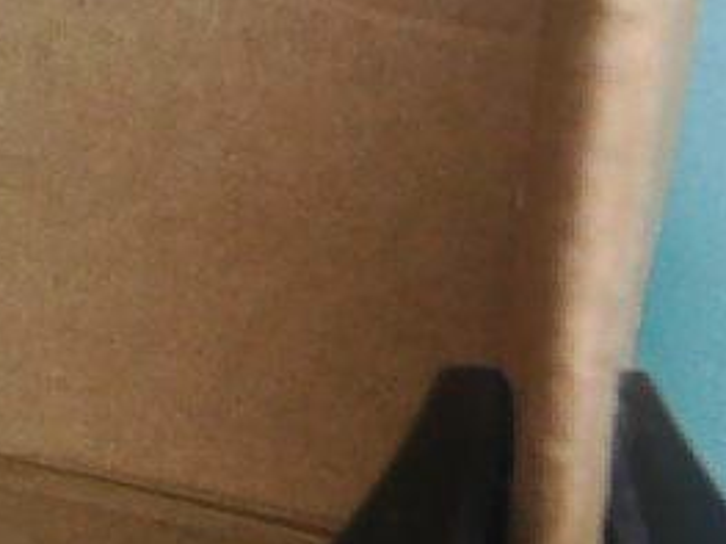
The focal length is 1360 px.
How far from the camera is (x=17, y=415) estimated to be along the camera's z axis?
0.207m

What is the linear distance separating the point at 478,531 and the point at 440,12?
102mm

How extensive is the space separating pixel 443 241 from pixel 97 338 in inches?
2.03

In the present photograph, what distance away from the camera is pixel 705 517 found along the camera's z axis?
9.4 centimetres

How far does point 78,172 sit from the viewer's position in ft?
0.641

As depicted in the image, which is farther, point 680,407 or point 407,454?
point 680,407

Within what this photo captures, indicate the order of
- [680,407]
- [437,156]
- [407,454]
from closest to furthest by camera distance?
[407,454], [437,156], [680,407]

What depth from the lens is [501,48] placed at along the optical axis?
0.180 meters

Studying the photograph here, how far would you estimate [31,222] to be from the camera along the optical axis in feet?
0.650

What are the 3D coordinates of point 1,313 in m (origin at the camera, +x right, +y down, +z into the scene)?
(-0.050, 0.005, 0.203)

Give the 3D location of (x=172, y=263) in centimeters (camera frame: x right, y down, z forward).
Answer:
(-2.7, -0.1, 19.8)

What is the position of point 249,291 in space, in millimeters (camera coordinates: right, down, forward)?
(-16, 3, 197)

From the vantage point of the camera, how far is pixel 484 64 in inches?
7.15

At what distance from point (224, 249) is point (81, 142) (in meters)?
0.025

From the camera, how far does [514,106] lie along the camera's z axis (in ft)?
0.597

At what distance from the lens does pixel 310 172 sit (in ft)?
0.627

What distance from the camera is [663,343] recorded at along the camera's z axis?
0.882 feet

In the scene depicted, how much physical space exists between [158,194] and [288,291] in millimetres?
23

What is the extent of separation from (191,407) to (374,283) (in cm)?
3.2

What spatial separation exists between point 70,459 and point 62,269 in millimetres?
28

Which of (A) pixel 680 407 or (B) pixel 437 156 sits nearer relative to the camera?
(B) pixel 437 156

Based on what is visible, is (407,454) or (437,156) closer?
(407,454)

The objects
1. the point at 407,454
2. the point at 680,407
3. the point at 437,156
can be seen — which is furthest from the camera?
the point at 680,407
